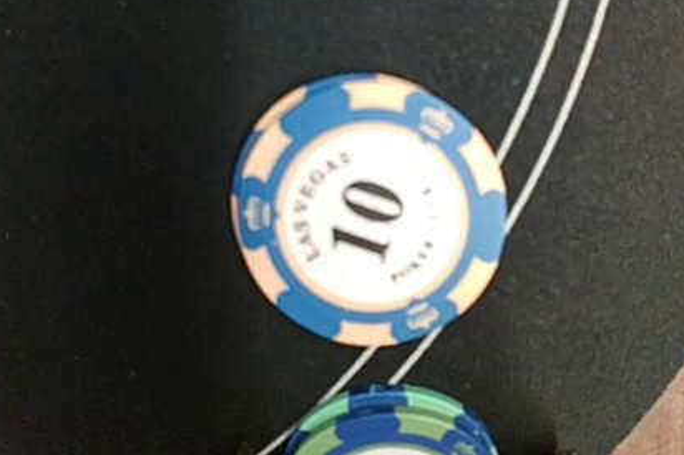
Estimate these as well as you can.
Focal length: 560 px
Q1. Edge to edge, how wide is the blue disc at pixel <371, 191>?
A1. About 0.040 m.

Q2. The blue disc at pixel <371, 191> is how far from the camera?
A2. About 0.080 m.

